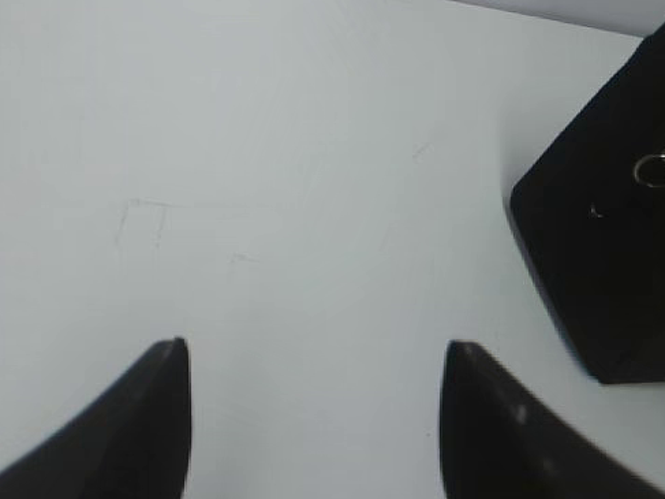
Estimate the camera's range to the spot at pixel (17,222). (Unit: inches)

Maybe 16.8 in.

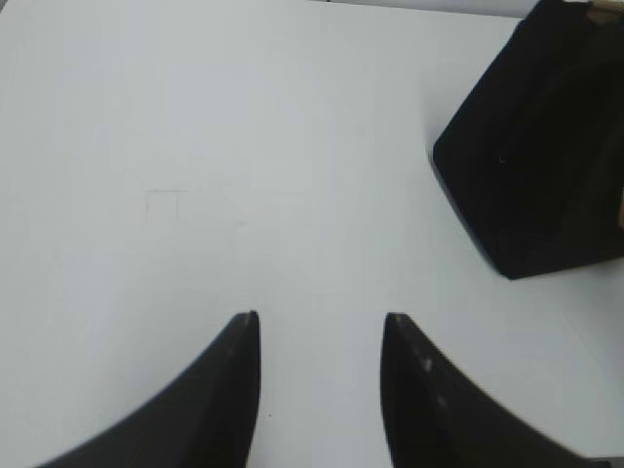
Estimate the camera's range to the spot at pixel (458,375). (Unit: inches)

Maybe 3.5 in.

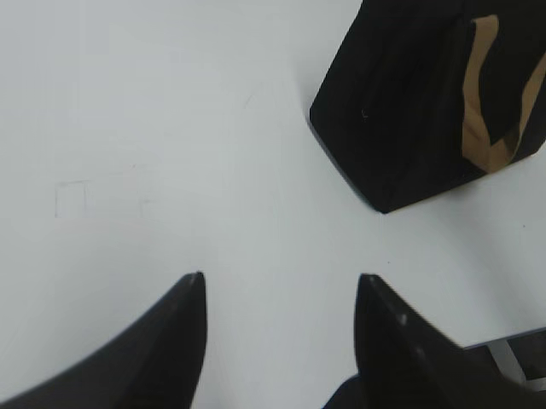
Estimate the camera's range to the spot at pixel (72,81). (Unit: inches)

Maybe 20.1 in.

